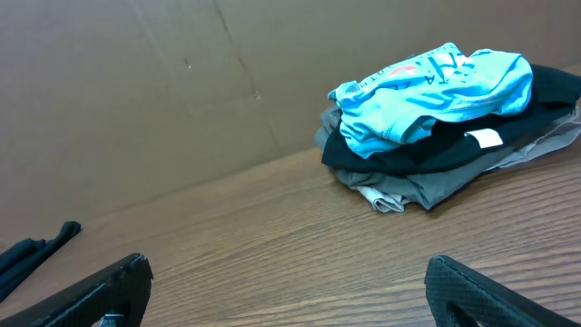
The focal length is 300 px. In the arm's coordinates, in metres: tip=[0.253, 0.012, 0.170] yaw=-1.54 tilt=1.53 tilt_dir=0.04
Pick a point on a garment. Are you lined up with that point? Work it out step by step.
Garment: at (445, 86)
Going straight down, the gripper lands: below the picture
Gap right in the picture ≈ 0.175 m
Gap up in the picture ≈ 0.286 m
Picture right, in the arm's axes = (cos(yaw), sin(yaw)) = (cos(-1.54), sin(-1.54)) = (0.031, -1.000)
Picture up, in the arm's axes = (-sin(yaw), cos(yaw)) = (1.000, 0.031)
Move = gap right * picture right + gap up * picture up = 0.175 * (0.031, -1.000) + 0.286 * (1.000, 0.031) = (0.291, -0.166) m
Goal = tip + move = (0.253, 0.012) + (0.291, -0.166) = (0.544, -0.154) m
Distance to move = sqrt(0.291^2 + (-0.166)^2) = 0.335 m
Lined up (within 0.02 m)? 0.335 >= 0.02, so no
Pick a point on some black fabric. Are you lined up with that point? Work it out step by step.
Black fabric: at (447, 150)
Going straight down, the gripper lands: below the picture
Gap right in the picture ≈ 0.151 m
Gap up in the picture ≈ 0.244 m
Picture right, in the arm's axes = (cos(yaw), sin(yaw)) = (cos(-1.54), sin(-1.54)) = (0.031, -1.000)
Picture up, in the arm's axes = (-sin(yaw), cos(yaw)) = (1.000, 0.031)
Move = gap right * picture right + gap up * picture up = 0.151 * (0.031, -1.000) + 0.244 * (1.000, 0.031) = (0.249, -0.143) m
Goal = tip + move = (0.253, 0.012) + (0.249, -0.143) = (0.502, -0.131) m
Distance to move = sqrt(0.249^2 + (-0.143)^2) = 0.287 m
Lined up (within 0.02 m)? 0.287 >= 0.02, so no
